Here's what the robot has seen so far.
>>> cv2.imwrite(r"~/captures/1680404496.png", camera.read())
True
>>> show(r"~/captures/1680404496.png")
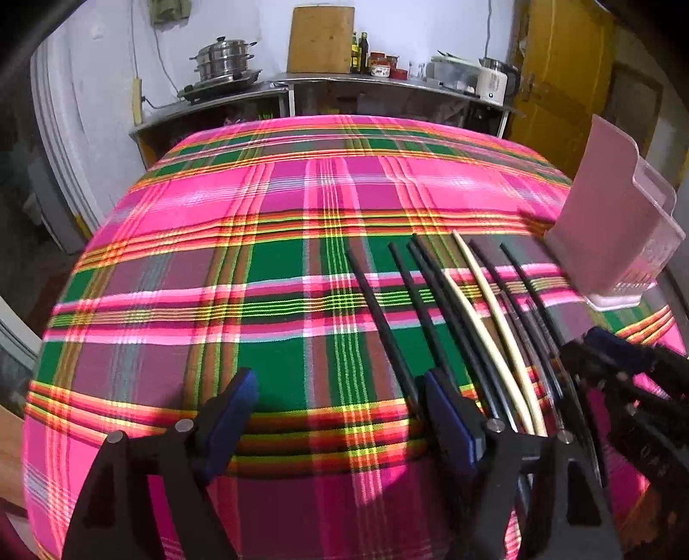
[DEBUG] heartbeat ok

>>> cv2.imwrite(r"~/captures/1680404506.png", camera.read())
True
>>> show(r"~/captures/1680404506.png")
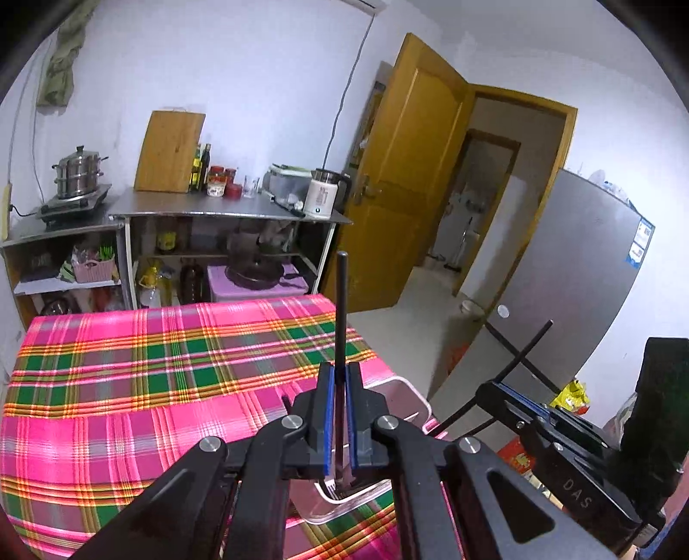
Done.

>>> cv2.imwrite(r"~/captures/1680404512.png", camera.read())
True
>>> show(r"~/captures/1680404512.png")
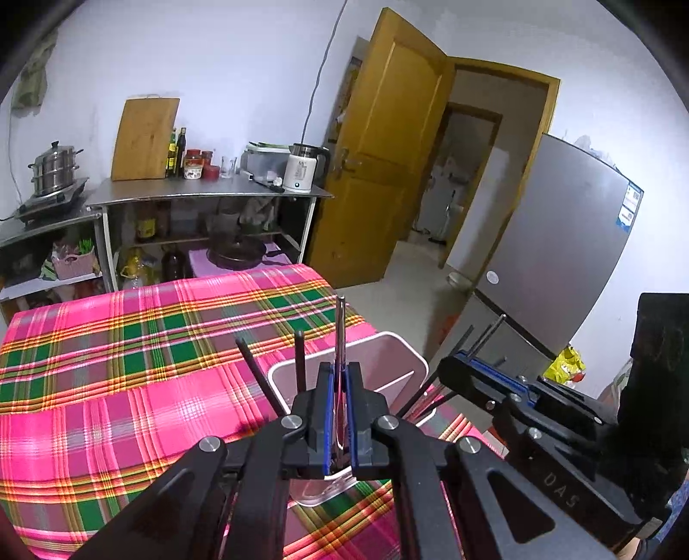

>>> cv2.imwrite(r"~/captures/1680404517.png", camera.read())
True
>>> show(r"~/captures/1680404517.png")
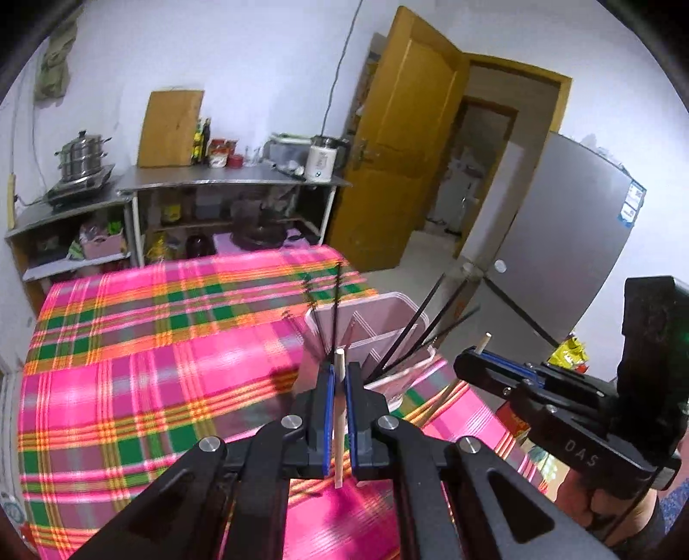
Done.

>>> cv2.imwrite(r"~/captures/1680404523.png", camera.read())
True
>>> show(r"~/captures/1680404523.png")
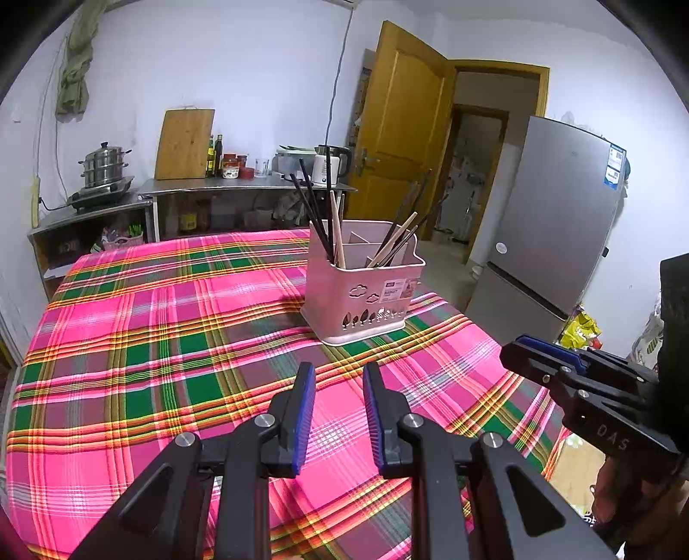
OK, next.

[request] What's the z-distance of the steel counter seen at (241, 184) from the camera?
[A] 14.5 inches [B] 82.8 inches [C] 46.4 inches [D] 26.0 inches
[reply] [C]
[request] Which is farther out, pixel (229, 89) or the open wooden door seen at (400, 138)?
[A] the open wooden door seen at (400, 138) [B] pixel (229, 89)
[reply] [A]
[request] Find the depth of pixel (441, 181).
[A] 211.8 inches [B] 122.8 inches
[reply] [B]
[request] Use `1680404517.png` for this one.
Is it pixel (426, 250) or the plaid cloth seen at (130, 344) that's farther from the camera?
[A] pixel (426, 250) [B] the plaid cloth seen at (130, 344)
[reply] [A]
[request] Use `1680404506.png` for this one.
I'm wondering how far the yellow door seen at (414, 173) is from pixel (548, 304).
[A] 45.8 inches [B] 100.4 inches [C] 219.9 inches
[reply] [A]
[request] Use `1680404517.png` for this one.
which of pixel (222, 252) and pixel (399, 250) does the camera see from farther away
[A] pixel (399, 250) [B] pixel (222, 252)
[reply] [A]
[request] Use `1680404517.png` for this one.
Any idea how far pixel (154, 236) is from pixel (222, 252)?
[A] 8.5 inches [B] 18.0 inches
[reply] [B]
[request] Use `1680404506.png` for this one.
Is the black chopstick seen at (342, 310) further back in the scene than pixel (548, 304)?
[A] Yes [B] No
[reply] [B]
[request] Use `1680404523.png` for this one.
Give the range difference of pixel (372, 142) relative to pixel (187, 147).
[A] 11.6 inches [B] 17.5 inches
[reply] [A]
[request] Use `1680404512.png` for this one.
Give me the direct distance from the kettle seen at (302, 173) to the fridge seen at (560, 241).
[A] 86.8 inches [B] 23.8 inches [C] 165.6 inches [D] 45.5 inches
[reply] [D]
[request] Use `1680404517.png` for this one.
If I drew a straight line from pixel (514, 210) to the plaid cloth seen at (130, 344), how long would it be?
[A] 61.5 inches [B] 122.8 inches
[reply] [B]
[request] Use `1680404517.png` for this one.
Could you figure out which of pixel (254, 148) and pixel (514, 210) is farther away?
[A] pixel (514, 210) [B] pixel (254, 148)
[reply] [A]
